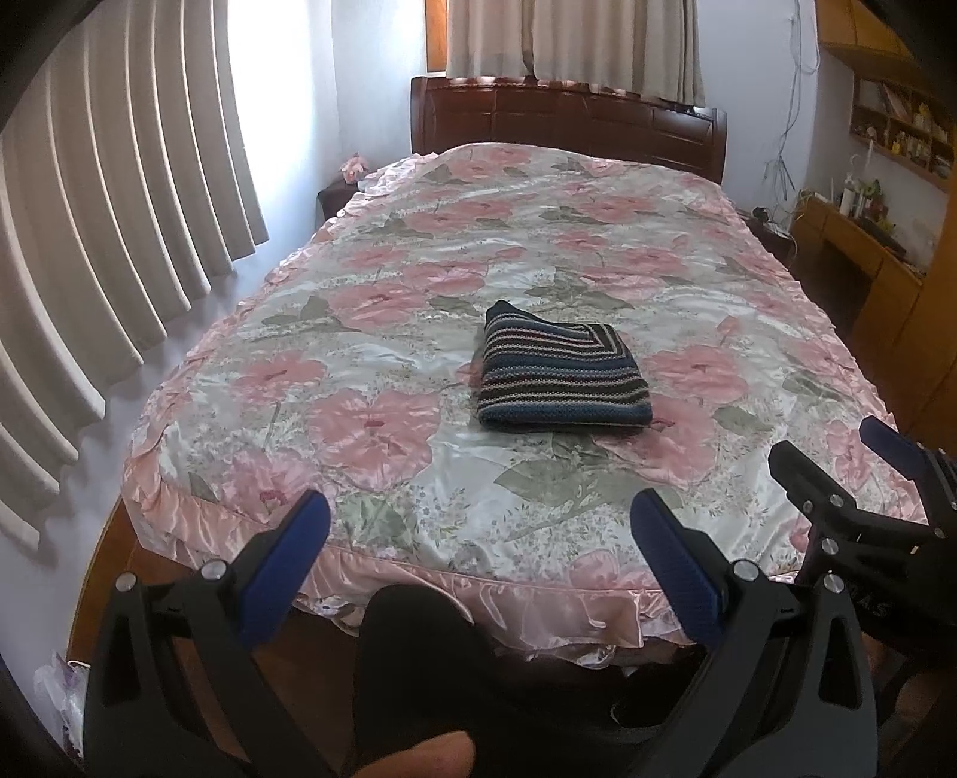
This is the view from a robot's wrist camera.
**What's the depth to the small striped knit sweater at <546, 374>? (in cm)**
Its depth is about 54.0 centimeters.

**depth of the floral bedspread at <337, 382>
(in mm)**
I'd estimate 573 millimeters.

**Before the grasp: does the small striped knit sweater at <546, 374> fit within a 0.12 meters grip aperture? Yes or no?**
No.

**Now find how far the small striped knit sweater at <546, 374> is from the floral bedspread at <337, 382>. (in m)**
They're about 0.339 meters apart.

